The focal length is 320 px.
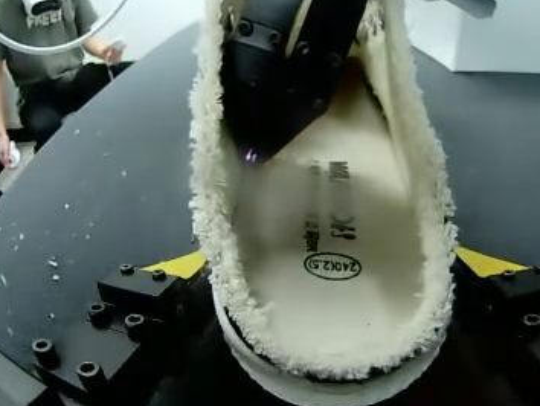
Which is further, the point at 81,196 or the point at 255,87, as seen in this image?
the point at 81,196

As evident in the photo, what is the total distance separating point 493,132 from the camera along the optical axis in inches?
7.60

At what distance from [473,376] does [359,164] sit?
3.97 inches

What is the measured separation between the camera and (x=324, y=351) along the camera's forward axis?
0.238ft

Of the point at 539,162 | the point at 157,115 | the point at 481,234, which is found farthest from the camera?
the point at 157,115

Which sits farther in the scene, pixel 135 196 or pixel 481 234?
pixel 135 196

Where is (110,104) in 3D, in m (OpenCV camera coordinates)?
(-0.163, -0.087, 0.284)

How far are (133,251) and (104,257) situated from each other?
0.053ft

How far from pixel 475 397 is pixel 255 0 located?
160mm

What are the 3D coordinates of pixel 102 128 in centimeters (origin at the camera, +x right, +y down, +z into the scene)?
(-14.4, -5.4, 24.3)

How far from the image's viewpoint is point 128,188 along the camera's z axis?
0.590 feet

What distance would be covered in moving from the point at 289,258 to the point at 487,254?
91mm

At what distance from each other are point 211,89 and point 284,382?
86 millimetres

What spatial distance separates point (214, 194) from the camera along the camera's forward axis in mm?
91

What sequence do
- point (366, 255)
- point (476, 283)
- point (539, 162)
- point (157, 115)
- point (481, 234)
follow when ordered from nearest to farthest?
point (476, 283) → point (366, 255) → point (481, 234) → point (539, 162) → point (157, 115)

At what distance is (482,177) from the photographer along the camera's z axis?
0.158 meters

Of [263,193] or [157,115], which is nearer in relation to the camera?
[263,193]

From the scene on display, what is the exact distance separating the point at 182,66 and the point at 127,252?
0.281m

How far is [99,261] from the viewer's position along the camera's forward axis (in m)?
0.139

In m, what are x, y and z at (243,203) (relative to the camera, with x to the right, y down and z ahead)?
(-0.010, 0.000, 0.125)

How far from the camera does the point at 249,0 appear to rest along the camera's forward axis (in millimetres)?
102

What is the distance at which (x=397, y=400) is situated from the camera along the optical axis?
85 millimetres

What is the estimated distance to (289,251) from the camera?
0.107m
